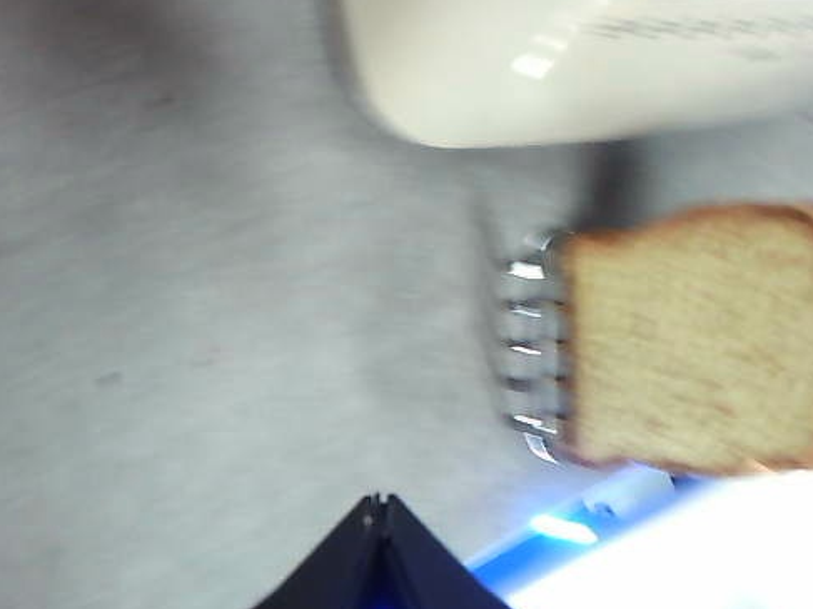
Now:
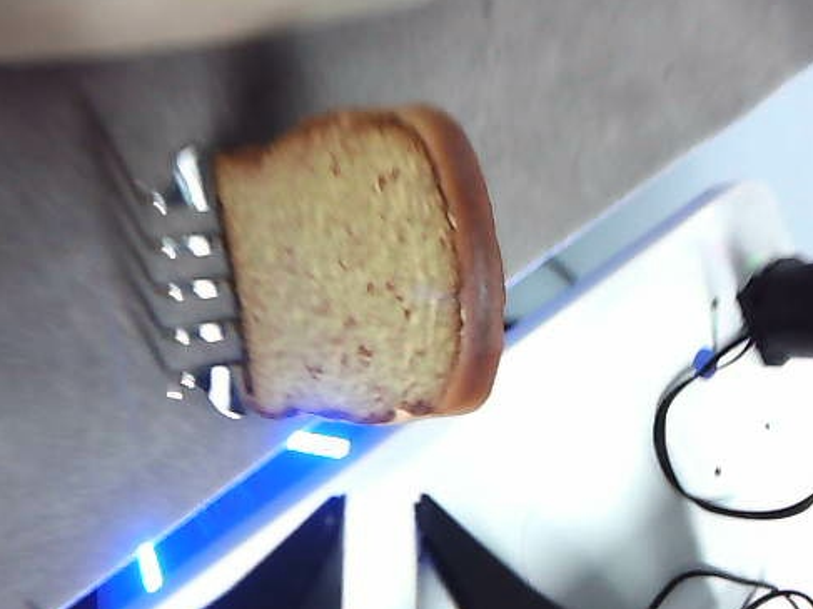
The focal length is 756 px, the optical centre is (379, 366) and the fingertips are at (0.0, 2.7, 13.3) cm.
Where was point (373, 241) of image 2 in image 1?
[757, 317]
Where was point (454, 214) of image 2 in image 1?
out of view
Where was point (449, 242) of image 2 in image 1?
out of view
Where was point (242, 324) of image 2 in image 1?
[571, 381]
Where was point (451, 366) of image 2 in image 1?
out of view
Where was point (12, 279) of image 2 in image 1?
[404, 323]
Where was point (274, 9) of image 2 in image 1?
[643, 115]
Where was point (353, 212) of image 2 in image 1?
[736, 292]
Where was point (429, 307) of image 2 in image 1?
out of view
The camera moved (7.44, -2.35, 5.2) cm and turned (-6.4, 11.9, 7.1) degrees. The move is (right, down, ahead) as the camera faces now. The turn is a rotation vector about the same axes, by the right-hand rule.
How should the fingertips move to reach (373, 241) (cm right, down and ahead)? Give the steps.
Match in image 1: (757, 317)
Lens distortion: small
With the camera's turn undone = (757, 317) rotated by (6.4, -11.9, -7.1) degrees = (568, 204)
Parallax in x = 568 − 373 = 195 px
Pixels from centre = 568 − 379 = 189 px
Depth = (focal length × move right − pixels from centre × move ahead) / parallax = (756 × 7.44 − 189 × 5.2) / 195 = (5624.64 − 982.8) / 195 = 4641.84 / 195 = 23.8 cm
Right of the camera = (x − centre x) × depth / focal length = (373 − 379) × 23.8 / 756 = -0.2 cm
Down from the camera = (y − centre y) × depth / focal length = (241 − 366) × 23.8 / 756 = -3.9 cm
From the fingertips = (right, down, depth) − fingertips = (-0.2, -3.9, 23.8) − (0.0, 2.7, 13.3) = (-0.2, -6.6, 10.5) cm
Would closing now pinch that exact spot? no
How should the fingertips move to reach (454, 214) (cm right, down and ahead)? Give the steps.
Match in image 1: out of view, so can't triangulate
Depth ≈ 21.8 cm
Right of the camera = (x − centre x) × depth / focal length = (454 − 379) × 21.8 / 756 = 2.2 cm
Down from the camera = (y − centre y) × depth / focal length = (214 − 366) × 21.8 / 756 = -4.4 cm
From the fingertips = (right, down, depth) − fingertips = (2.2, -4.4, 21.8) − (0.0, 2.7, 13.3) = (2.2, -7.1, 8.5) cm
Would closing now pinch that exact spot? no
